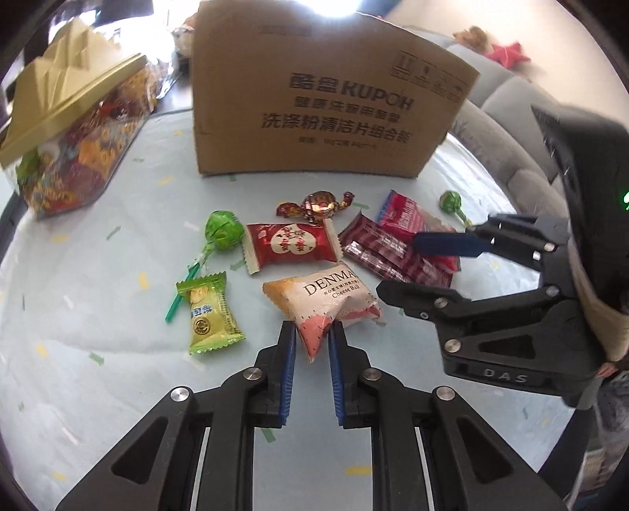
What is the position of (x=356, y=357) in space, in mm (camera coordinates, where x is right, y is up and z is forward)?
(18, -36, 90)

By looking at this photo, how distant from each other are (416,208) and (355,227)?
0.07 meters

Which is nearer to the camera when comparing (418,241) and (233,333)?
(233,333)

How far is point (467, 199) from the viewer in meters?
0.26

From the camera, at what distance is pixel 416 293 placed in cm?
12.2

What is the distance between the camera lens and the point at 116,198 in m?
0.15

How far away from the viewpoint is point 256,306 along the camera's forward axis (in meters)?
0.14

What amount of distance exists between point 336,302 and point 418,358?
7.7 centimetres

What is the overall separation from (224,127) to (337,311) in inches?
5.85

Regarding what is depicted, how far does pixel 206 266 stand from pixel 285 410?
106 millimetres

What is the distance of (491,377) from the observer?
0.07 meters

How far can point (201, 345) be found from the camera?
110mm

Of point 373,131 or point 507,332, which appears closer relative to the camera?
point 507,332

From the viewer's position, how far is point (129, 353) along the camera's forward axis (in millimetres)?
104

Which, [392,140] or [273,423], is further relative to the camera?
[392,140]

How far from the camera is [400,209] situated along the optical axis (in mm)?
192

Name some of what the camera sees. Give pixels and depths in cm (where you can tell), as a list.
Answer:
- red heart packet (291, 246): 14.3 cm
- tall cardboard box (315, 98): 14.3 cm
- gold lid (65, 90)
- green-yellow candy (208, 315): 11.6 cm
- foil bonbon (320, 204): 16.9 cm
- grey sofa (511, 118)

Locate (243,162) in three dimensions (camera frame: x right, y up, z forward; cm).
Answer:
(-5.7, 8.7, 18.1)
